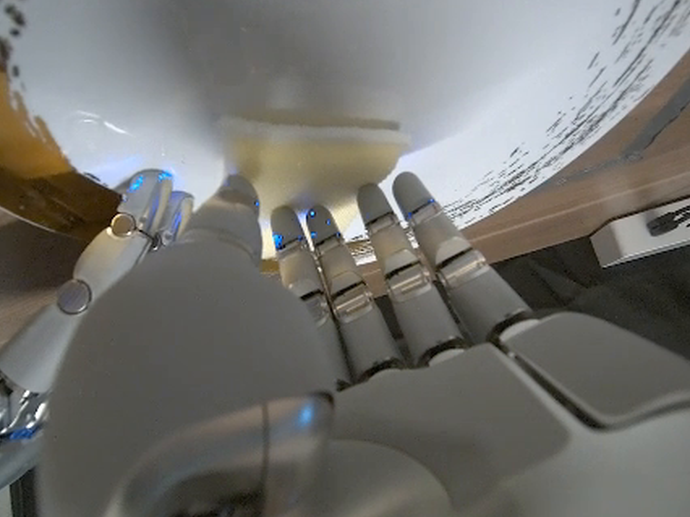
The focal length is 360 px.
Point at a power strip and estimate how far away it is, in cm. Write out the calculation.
Position in the image: (676, 224)
Edge pixels: (670, 204), (683, 244)
Span in the image = sqrt((683 - 670)^2 + (244 - 204)^2) = 42 px
True span: about 5.0 cm
Distance from the camera = focal length * true span / span in the image = 360 * 5.0 / 42 = 42.9 cm
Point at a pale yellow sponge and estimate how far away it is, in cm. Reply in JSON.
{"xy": [311, 141], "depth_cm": 13.7}
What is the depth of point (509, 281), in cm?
52.9
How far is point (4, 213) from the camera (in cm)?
15.2
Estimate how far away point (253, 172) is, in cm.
14.0
